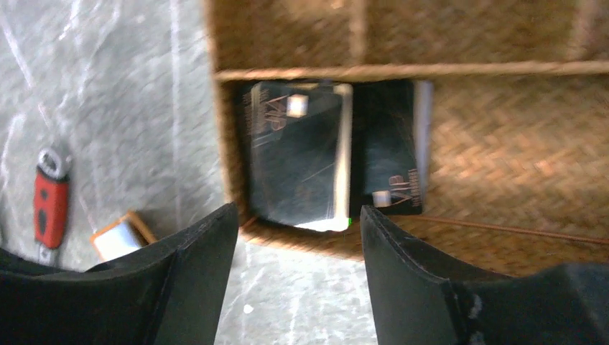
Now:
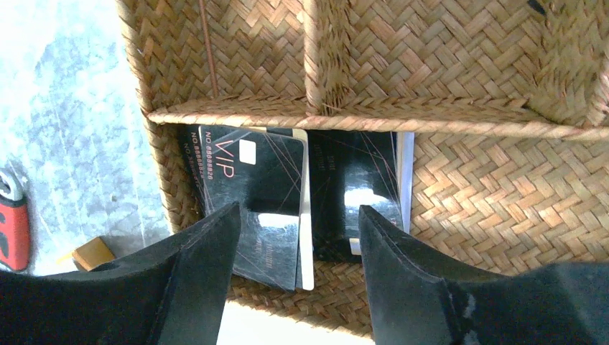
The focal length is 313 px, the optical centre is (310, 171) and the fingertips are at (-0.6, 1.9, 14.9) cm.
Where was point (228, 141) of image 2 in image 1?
[277, 98]
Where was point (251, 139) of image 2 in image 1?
[301, 93]
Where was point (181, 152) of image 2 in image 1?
[233, 112]
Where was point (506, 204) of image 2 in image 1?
[507, 159]
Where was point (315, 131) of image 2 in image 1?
[353, 84]
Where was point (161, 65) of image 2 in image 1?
[226, 37]
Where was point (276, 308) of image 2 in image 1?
[312, 245]
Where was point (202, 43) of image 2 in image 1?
[250, 27]
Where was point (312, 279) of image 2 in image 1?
[345, 220]
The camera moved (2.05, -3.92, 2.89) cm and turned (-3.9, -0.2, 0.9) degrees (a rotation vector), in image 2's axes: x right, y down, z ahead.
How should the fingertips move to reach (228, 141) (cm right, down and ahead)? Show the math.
Same point in image 1: (277, 98)
Lens distortion: small
With the camera's turn undone = (277, 98) rotated by (3.9, 0.2, -0.9) degrees = (276, 76)
Shift in y = 76 - 141 = -65 px
Pixels from centre = 76 - 171 = -95 px
Depth = (focal length * move down - pixels from centre * move ahead) / shift = (313 * (-3.92) - (-95) * 2.89) / (-65) = (-1226.96 - (-274.55)) / (-65) = -952.41 / (-65) = 14.7 cm
Right of the camera = (x - centre x) * depth / focal length = (228 - 310) * 14.7 / 313 = -3.9 cm
Down from the camera = (y - centre y) * depth / focal length = (141 - 171) * 14.7 / 313 = -1.4 cm
From the fingertips = (right, down, depth) - fingertips = (-3.9, -1.4, 14.7) - (-0.6, 1.9, 14.9) = (-3.3, -3.3, -0.2) cm
If I closed now, would that point be between the fingertips? no
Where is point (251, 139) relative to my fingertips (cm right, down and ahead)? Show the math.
Same point in image 1: (301, 93)
Lens distortion: small
With the camera's turn undone = (301, 93) rotated by (3.9, 0.2, -0.9) degrees = (301, 70)
Shift in y = 70 - 139 = -69 px
Pixels from centre = 70 - 171 = -101 px
Depth = (focal length * move down - pixels from centre * move ahead) / shift = (313 * (-3.92) - (-101) * 2.89) / (-69) = (-1226.96 - (-291.89)) / (-69) = -935.07 / (-69) = 13.6 cm
Right of the camera = (x - centre x) * depth / focal length = (251 - 310) * 13.6 / 313 = -2.6 cm
Down from the camera = (y - centre y) * depth / focal length = (139 - 171) * 13.6 / 313 = -1.4 cm
From the fingertips = (right, down, depth) - fingertips = (-2.6, -1.4, 13.6) - (-0.6, 1.9, 14.9) = (-2.0, -3.3, -1.3) cm
If I closed now, would that point be between the fingertips? no
